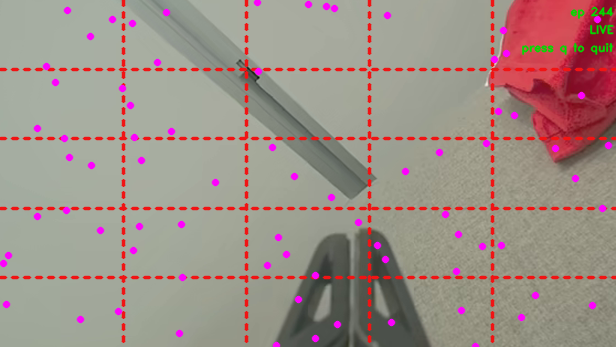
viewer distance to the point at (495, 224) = 291 millimetres
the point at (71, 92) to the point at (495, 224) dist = 686 millimetres
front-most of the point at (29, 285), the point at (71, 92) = the point at (71, 92)
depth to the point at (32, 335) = 996 millimetres
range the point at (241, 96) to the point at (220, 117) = 45 millimetres
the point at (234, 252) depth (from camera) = 910 millimetres
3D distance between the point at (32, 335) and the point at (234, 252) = 418 millimetres
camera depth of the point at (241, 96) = 794 millimetres
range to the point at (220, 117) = 807 millimetres
